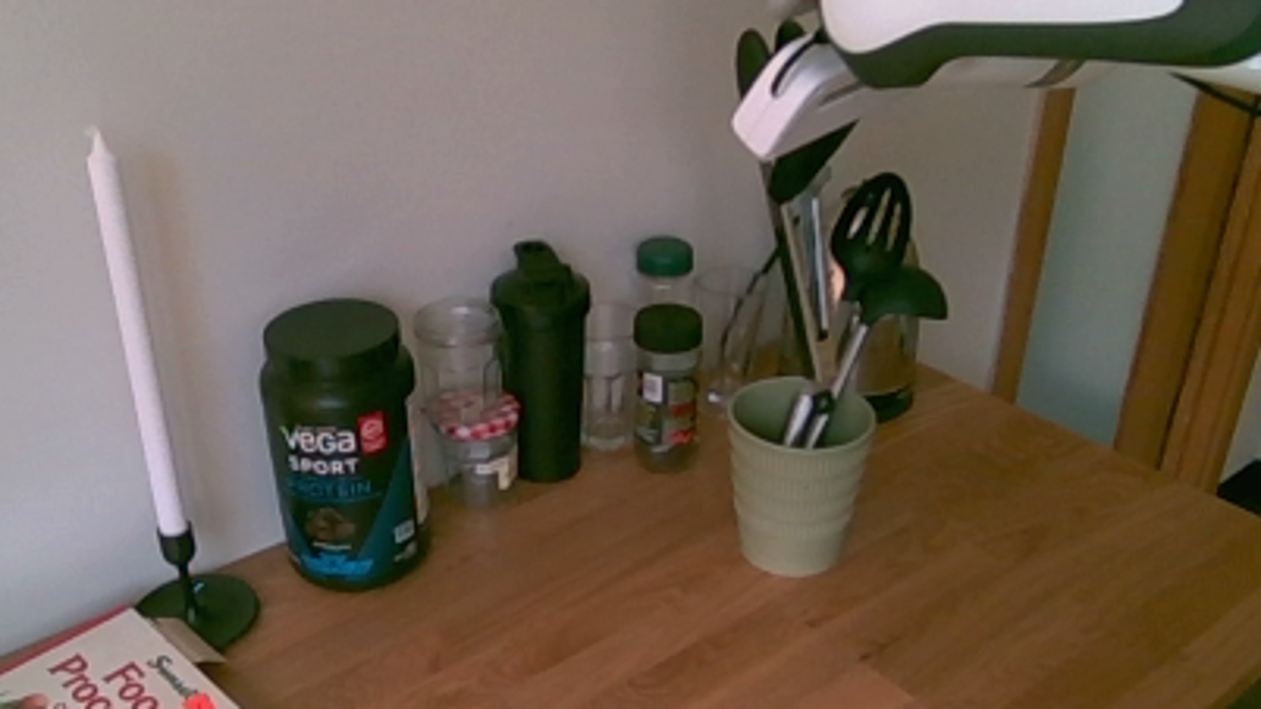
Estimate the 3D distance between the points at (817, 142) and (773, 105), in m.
0.098
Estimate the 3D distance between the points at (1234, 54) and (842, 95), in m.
0.334
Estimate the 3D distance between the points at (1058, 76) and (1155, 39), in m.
0.169
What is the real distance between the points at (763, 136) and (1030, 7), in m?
0.256
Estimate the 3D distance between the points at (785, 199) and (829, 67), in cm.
17.4
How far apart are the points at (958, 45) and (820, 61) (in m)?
0.182
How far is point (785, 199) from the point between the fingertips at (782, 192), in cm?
1.4
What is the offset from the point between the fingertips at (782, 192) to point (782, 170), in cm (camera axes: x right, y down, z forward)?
-0.5, -1.1, -2.7
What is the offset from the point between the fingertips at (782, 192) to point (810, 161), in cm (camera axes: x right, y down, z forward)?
1.1, -1.3, -5.3
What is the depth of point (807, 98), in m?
0.778
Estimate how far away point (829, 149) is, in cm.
90.3
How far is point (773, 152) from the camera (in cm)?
81.4
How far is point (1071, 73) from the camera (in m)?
0.679
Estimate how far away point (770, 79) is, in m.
0.786
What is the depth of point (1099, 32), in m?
0.534
